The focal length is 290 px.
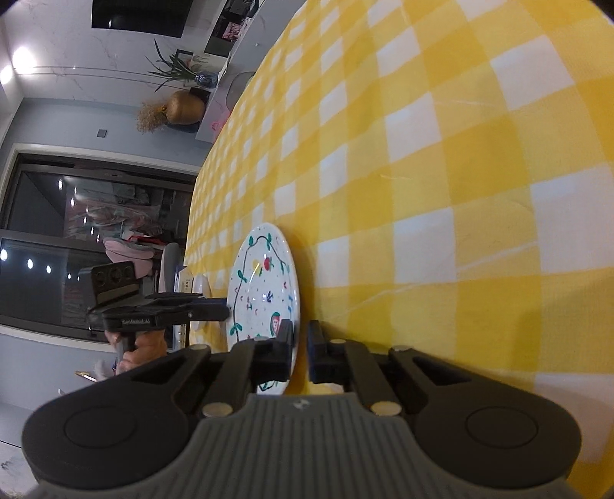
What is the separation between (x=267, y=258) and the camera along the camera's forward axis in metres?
0.20

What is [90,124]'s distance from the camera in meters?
1.99

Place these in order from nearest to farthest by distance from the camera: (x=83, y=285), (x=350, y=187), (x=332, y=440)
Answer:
(x=332, y=440) < (x=350, y=187) < (x=83, y=285)

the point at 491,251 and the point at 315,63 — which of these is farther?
the point at 315,63

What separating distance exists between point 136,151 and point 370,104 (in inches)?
112.26

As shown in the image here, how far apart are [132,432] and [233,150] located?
40.9cm

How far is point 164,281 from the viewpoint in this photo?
1599 millimetres

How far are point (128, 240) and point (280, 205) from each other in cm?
179.8

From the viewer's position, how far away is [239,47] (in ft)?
4.47

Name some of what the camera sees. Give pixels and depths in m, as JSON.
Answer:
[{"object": "small white dish", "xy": [201, 285], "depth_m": 0.419}]

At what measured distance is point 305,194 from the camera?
7.37 inches

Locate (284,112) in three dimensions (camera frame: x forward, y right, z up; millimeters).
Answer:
(240, -17, 134)

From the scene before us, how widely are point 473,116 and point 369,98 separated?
6.9 cm

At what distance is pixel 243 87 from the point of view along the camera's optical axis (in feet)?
4.12

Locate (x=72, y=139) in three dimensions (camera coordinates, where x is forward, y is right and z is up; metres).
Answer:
(1.916, -2.230, 1.151)

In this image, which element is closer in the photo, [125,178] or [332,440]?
[332,440]

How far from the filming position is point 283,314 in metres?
0.17

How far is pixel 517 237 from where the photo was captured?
69 mm
